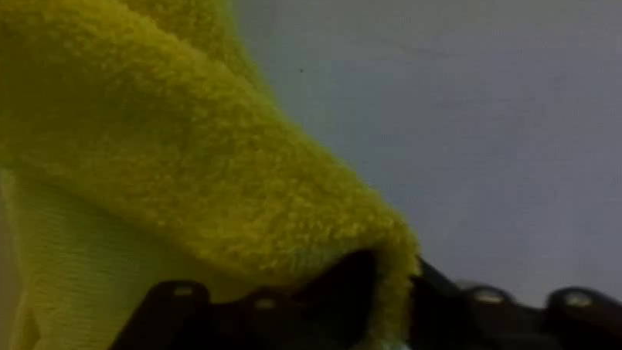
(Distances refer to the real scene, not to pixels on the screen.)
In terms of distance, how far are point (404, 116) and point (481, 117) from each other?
0.089 feet

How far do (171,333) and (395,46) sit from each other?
0.13 meters

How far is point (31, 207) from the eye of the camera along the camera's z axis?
0.15 meters

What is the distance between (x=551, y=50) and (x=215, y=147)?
128mm

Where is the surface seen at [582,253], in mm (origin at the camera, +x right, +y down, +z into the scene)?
(99, 29, 215)

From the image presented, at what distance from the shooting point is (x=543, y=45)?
202mm

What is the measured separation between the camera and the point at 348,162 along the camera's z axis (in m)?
0.20

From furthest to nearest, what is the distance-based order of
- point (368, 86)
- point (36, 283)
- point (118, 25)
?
point (368, 86) → point (36, 283) → point (118, 25)

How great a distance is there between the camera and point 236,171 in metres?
0.14

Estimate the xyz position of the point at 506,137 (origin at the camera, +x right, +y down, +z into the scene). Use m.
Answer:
(0.069, -0.013, 0.207)

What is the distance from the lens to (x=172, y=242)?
14.6 centimetres

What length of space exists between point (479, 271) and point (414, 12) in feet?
0.30

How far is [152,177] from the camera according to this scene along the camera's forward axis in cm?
14.2

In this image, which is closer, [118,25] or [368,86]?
[118,25]

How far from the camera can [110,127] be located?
13.9 cm

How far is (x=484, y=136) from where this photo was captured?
20.6cm

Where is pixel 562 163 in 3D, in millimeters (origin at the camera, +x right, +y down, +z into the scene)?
(89, -4, 210)

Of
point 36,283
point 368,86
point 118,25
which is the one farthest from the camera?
point 368,86

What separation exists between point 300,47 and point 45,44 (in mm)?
90

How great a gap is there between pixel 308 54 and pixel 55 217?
9.8 cm

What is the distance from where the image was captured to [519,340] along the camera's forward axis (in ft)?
0.35

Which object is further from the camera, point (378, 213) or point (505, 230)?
point (505, 230)

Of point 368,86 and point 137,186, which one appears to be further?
point 368,86
